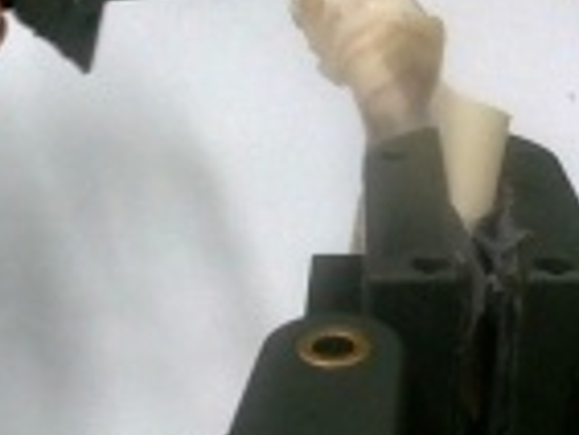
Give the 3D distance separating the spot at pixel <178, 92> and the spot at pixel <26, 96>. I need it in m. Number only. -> 0.087
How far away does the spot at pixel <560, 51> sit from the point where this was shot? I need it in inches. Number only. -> 23.0
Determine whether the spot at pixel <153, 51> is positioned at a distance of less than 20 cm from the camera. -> no
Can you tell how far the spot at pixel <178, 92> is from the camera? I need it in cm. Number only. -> 53.5
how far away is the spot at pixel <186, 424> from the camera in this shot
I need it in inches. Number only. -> 14.5
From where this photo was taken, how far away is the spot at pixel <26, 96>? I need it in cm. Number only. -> 52.8
